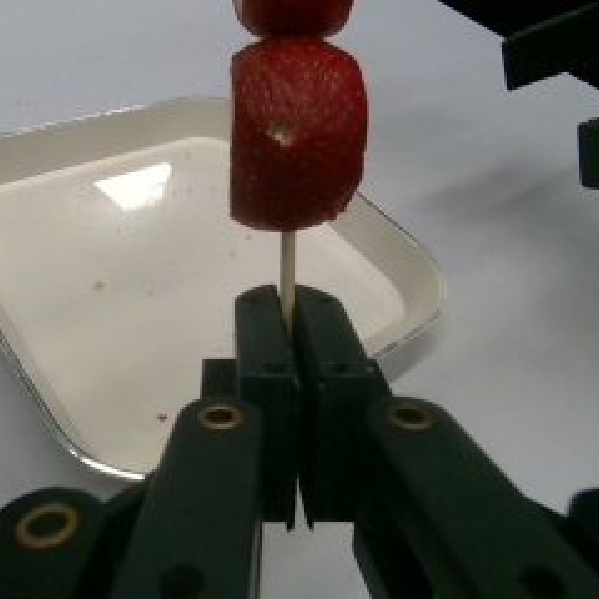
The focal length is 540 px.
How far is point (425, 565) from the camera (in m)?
0.06
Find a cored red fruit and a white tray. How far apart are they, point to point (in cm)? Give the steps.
Cored red fruit: at (298, 128), depth ≈ 8.1 cm
White tray: at (108, 260), depth ≈ 19.5 cm
Gap across the image ≈ 5.5 cm
Depth gap = 19.5 - 8.1 = 11.4 cm
Total distance = √(gap across the image² + depth gap²) = √(5.5² + 11.4²) = 12.7 cm
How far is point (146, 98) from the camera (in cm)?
27.9
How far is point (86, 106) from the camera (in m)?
0.26
